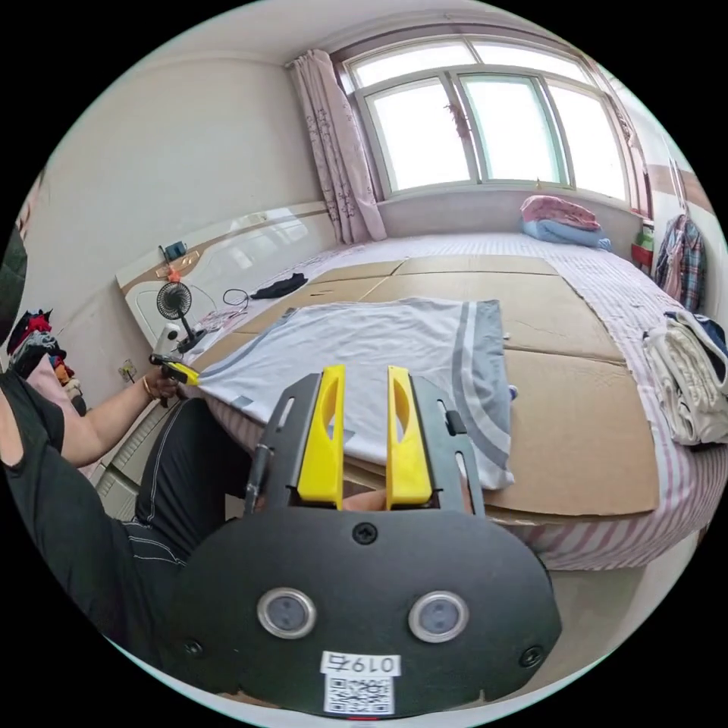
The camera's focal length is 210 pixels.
Find the depth of pixel [445, 329]. (in inches) Tell me briefly.
Looks like 15.1 inches.
What is the distance between the camera and pixel [264, 210], in inches? Tell me briefly.
That's 54.4 inches.
How far into the scene is pixel [482, 290], counting from the camera, in inches? Tell me briefly.
It's roughly 20.4 inches from the lens.
At what distance from the camera does pixel [387, 299] appear, in inches? Tell me briefly.
Somewhere near 24.0 inches.
between pixel [309, 360] and pixel [480, 265] which is further from camera
Tell me briefly.
Pixel [480, 265] is the farther one.
Distance from pixel [264, 210] to pixel [445, 329], in inches? Tell me briefly.
roughly 75.5 inches
